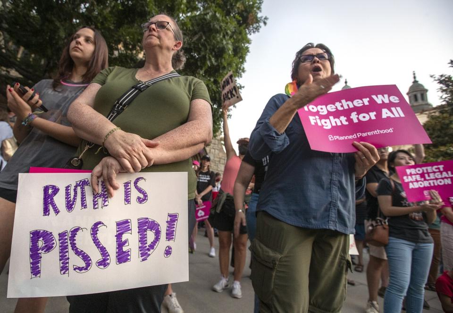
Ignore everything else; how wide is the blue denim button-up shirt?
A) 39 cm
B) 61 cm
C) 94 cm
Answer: B
